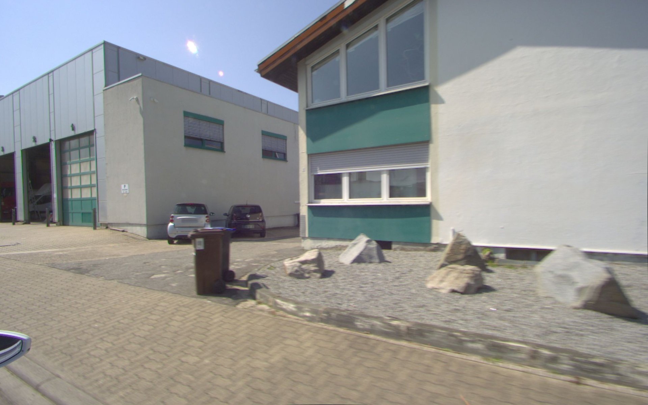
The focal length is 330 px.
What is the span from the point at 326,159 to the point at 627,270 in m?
6.84

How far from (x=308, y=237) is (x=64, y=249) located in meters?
8.11

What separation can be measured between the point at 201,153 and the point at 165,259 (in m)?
9.18

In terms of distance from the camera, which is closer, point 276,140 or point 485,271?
point 485,271

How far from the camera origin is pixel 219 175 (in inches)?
692

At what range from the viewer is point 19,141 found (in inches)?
878

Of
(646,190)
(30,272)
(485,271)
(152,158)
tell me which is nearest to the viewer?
(485,271)

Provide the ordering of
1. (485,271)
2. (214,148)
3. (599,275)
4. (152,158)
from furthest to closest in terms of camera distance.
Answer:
(214,148)
(152,158)
(485,271)
(599,275)

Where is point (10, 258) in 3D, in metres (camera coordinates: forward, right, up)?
(8.98, -8.51, -1.30)

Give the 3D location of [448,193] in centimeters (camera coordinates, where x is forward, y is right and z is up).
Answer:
(768, 287, 34)

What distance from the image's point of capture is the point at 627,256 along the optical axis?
6.07m

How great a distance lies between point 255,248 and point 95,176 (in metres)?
12.0

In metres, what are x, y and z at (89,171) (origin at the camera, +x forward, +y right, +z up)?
(17.55, -12.46, 1.87)

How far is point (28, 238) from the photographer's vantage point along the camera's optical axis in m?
13.3

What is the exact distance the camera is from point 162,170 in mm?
14842

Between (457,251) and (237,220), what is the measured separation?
1102cm

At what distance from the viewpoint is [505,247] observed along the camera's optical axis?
7090 millimetres

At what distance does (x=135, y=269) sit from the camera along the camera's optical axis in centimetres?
701

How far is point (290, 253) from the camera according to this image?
9.54 meters

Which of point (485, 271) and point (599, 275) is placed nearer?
point (599, 275)

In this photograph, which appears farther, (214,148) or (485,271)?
(214,148)

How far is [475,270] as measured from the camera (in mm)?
5303

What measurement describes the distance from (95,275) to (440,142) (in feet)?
25.7
